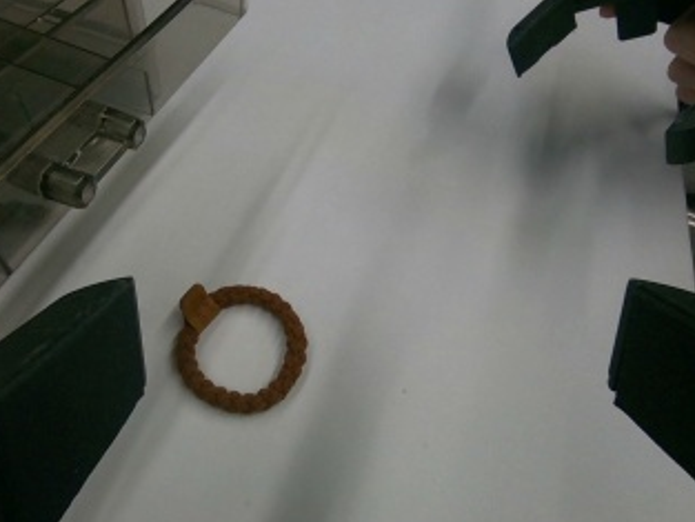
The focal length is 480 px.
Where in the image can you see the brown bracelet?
[240,349]

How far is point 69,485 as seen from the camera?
67mm

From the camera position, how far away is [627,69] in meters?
0.364

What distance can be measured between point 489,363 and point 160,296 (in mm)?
146

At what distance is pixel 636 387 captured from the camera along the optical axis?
0.273 ft

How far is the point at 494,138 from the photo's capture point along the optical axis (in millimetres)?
298

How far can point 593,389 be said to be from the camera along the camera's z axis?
21.5 cm

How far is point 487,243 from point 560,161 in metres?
0.089

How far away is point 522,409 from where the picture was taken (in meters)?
0.204

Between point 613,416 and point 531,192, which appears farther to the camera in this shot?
point 531,192

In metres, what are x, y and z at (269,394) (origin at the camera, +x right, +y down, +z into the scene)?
(-0.030, 0.051, 0.182)

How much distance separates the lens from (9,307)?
191 millimetres

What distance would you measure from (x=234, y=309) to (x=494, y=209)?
150mm

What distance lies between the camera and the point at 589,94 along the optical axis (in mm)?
340

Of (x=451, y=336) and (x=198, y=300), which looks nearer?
(x=198, y=300)

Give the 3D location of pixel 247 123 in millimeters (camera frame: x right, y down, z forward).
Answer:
(-57, -78, 272)

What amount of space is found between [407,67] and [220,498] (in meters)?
0.277

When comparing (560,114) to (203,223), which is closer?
(203,223)
